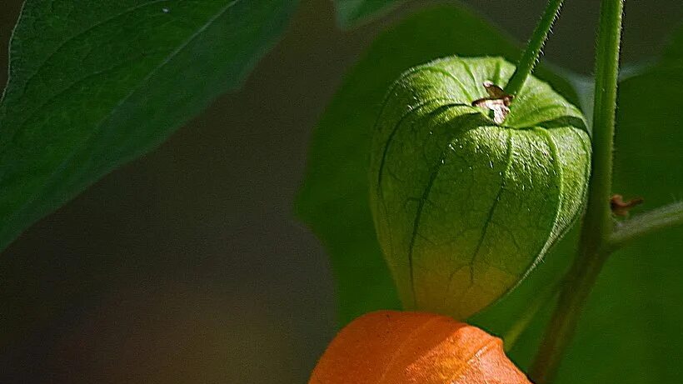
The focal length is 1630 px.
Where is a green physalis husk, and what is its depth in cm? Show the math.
Position in the image: (471, 181)
Edge pixels: (438, 311), (504, 61)
Size in the image = sqrt((504 - 438)^2 + (311 - 61)^2) = 259 px
Real size: about 4.0 cm
Distance = focal length * real size / size in the image = 1630 * 4.0 / 259 = 25.2 cm
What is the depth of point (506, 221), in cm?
24.9
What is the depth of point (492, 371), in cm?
24.3
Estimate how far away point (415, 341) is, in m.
0.244
